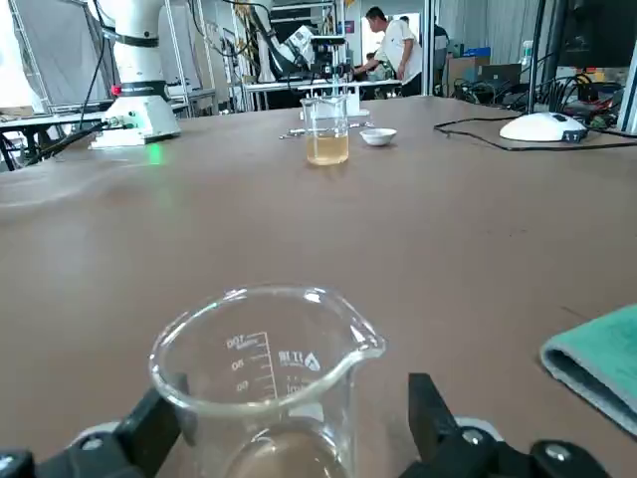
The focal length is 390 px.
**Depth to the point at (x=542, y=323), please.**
0.218 m

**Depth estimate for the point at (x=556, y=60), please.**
1.247 m

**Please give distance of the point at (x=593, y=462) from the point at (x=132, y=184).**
0.639 m

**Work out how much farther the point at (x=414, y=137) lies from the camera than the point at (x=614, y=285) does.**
0.545 m

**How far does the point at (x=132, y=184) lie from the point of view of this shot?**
0.602 m

